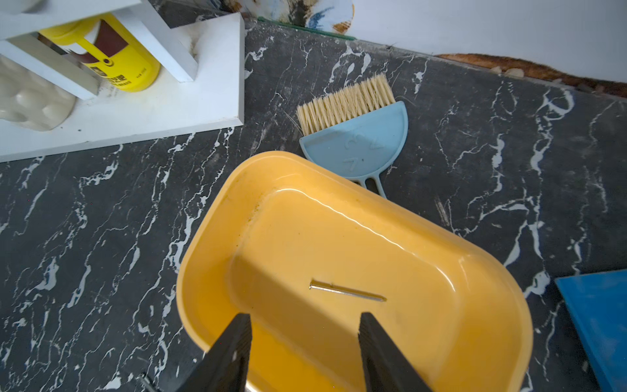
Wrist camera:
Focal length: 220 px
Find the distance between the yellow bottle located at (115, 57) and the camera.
Somewhere near 25.2 centimeters.
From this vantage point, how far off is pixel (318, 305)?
Close to 22.2 centimeters.
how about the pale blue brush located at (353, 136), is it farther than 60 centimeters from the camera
no
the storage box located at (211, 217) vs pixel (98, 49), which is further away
The more distant is pixel (98, 49).
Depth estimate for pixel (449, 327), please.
Depth: 19.8 centimeters.
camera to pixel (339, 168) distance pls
Looks like 24.7 centimeters.
